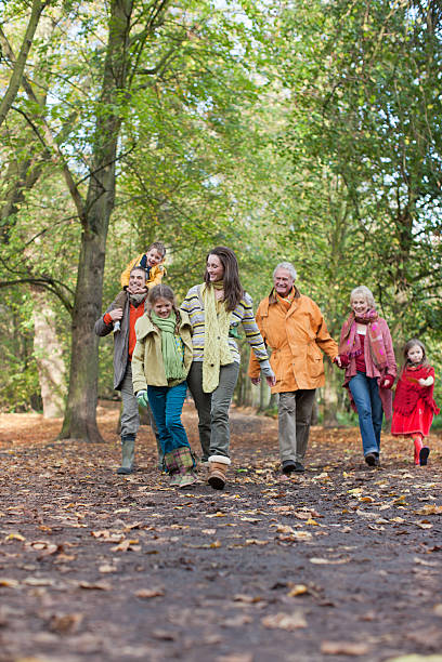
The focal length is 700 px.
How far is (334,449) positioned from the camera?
13367 mm

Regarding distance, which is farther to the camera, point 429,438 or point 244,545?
point 429,438

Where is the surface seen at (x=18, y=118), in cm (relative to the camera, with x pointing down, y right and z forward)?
(-488, -463, 1608)

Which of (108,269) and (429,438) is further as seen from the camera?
(108,269)

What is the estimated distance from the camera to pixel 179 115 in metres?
16.1

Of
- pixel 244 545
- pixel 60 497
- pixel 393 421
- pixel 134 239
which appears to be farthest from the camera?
pixel 134 239

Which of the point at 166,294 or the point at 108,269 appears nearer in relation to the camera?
the point at 166,294

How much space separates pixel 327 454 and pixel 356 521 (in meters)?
6.74

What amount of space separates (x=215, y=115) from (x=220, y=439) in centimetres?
1225

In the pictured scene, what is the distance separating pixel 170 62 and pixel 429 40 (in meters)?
5.58

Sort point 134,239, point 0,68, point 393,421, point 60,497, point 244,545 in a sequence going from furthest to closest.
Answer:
1. point 134,239
2. point 0,68
3. point 393,421
4. point 60,497
5. point 244,545

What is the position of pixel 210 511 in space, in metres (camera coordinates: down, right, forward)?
(1.42, -0.08, 5.52)

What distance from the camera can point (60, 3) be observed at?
465 inches

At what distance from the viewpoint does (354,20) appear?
1359 centimetres

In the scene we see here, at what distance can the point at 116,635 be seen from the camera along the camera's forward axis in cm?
251

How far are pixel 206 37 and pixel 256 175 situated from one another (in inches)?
206

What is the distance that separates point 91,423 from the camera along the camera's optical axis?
13.6m

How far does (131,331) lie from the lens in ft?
26.1

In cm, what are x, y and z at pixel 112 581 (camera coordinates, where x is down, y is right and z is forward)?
(118, -51, 330)

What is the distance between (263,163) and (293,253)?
8.64 feet

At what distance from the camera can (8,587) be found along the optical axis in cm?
310

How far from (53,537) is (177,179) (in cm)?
1212

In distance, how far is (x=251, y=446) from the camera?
1533cm
